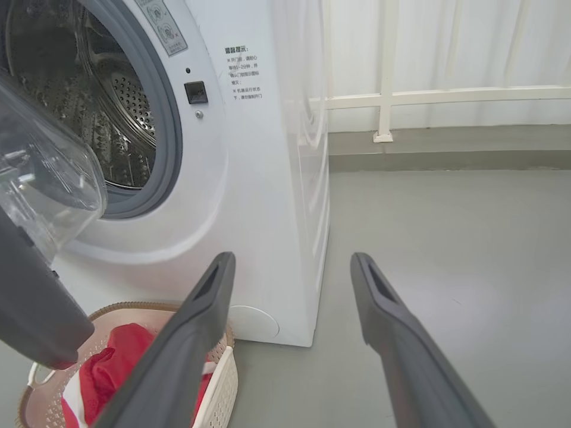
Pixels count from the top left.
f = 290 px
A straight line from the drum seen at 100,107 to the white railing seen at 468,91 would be 118.3cm long.
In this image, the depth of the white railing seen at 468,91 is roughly 105.1cm.
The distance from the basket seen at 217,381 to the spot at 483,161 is 112.6cm.
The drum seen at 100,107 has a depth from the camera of 66.6cm.
